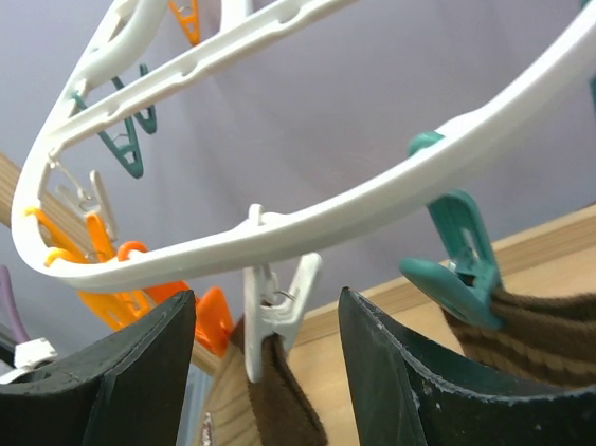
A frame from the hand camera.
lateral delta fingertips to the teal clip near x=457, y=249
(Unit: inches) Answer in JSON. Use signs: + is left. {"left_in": -2.3}
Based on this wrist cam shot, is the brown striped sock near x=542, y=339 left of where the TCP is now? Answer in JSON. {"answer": false}
